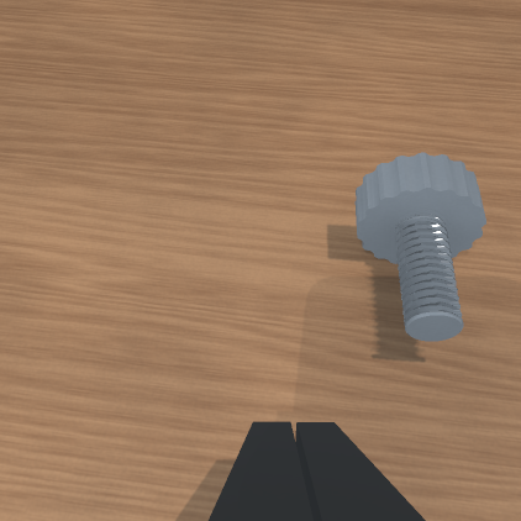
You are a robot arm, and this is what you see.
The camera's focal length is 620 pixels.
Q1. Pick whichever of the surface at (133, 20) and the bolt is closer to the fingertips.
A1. the bolt

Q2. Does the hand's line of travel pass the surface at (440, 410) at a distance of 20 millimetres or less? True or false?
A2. false

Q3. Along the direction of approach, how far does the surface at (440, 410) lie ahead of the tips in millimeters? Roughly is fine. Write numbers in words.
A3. twenty millimetres

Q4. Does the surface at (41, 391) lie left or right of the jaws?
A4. left

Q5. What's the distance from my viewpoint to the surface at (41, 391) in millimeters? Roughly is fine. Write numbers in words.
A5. one hundred thirty-three millimetres

